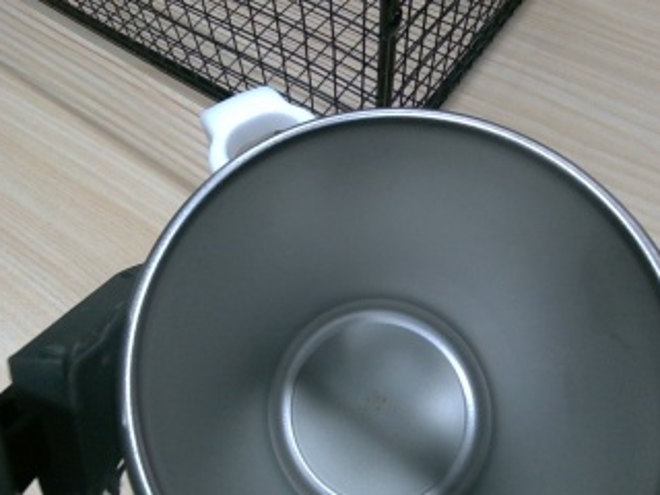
(1) Range to the surface at 636,170? Give it in inches. Digits only.
Solution: 8.3
(2) Could you tell me how far apart the surface at 217,42 and the surface at 541,38 really are? Give it in inches. Digits only.
Solution: 7.3
(3) What's the distance from my viewpoint to the surface at 650,83? Give it in inches. Digits only.
Solution: 9.2
(4) The surface at 512,75 — depth? Give it in inches. Digits only.
Solution: 9.5
